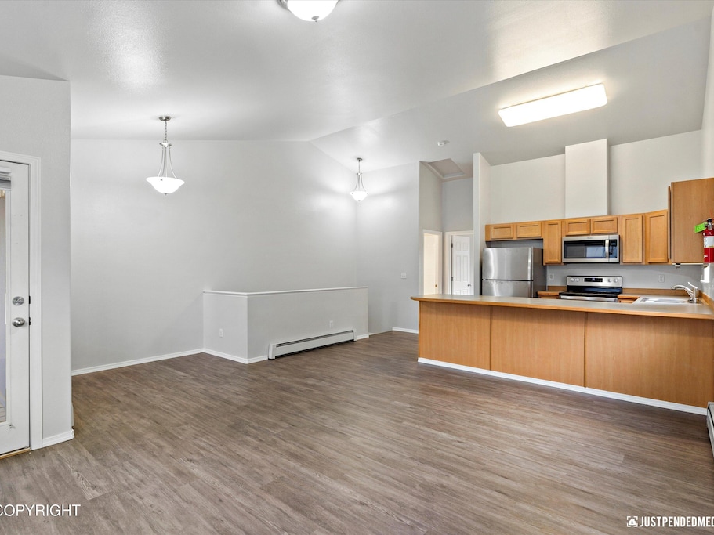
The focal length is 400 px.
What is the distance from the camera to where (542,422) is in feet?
10.3

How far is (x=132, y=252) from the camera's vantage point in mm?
5027

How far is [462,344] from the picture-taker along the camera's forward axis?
15.5ft

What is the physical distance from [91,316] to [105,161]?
189cm

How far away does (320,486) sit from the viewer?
2217 millimetres

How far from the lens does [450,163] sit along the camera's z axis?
7.39 metres

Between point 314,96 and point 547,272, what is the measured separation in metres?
4.62

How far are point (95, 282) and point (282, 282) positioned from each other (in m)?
2.80

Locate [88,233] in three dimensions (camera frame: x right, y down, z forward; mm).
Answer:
(-3207, -410, 4641)

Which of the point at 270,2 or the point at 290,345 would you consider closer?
the point at 270,2

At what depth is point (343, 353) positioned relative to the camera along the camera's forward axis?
5.64 m

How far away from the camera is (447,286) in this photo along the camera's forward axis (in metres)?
8.06

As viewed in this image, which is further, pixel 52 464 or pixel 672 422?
pixel 672 422

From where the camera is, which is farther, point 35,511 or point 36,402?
point 36,402

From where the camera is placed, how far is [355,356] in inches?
214

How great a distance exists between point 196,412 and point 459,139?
532cm

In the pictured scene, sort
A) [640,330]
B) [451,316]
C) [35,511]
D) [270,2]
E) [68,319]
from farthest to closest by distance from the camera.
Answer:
1. [451,316]
2. [640,330]
3. [68,319]
4. [270,2]
5. [35,511]

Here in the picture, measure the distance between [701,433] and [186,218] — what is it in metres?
5.84

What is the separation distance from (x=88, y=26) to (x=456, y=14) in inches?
91.4

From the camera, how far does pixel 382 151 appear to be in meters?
7.05

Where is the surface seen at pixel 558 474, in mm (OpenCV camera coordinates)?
(1167, 1203, 2355)

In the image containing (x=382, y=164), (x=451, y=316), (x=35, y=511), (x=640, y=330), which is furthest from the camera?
(x=382, y=164)

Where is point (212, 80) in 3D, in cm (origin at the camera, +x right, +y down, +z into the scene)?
(-120, -155, 326)
